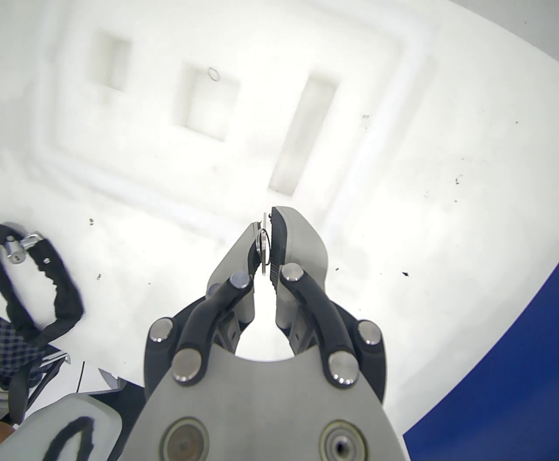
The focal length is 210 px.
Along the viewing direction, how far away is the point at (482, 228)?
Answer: Around 200 millimeters
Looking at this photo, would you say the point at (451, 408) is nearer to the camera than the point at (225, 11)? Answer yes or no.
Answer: No
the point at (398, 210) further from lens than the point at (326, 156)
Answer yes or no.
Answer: Yes
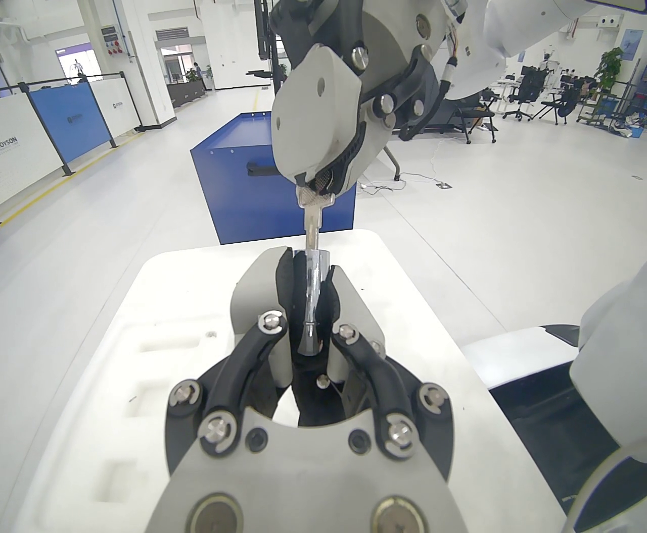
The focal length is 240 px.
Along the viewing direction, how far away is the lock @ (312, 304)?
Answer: Around 115 millimeters
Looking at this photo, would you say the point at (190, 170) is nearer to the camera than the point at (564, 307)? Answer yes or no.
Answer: No
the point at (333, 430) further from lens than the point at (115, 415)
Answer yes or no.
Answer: No
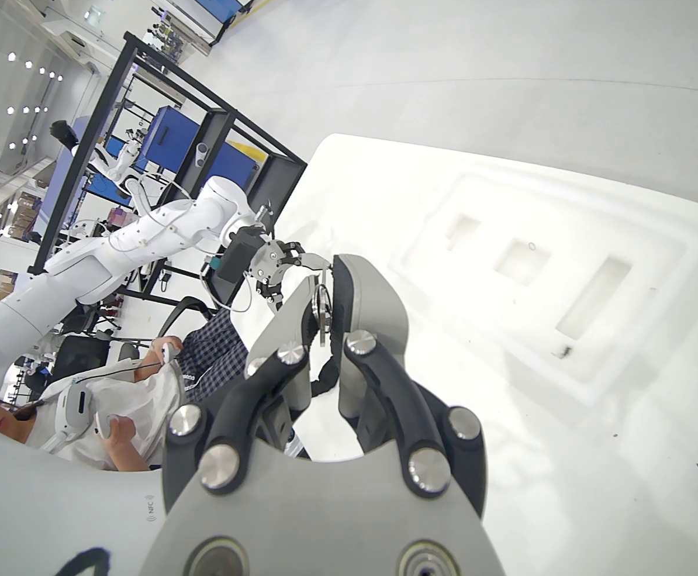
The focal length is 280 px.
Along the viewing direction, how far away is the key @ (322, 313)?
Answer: Around 113 millimeters
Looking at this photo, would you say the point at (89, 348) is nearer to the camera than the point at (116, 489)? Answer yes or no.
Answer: No
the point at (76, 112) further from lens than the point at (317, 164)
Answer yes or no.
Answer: Yes
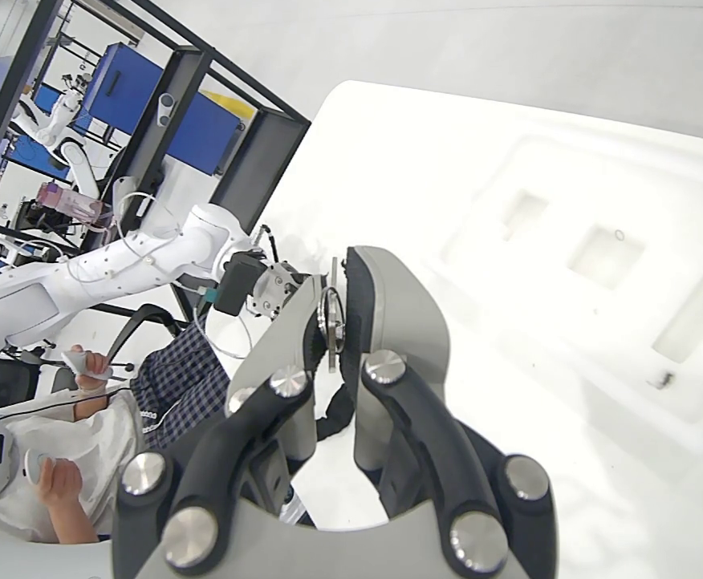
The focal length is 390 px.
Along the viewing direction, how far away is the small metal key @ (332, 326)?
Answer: Around 113 millimeters
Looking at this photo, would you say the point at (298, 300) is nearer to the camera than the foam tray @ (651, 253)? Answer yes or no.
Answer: Yes
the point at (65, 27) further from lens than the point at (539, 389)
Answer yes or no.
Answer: Yes
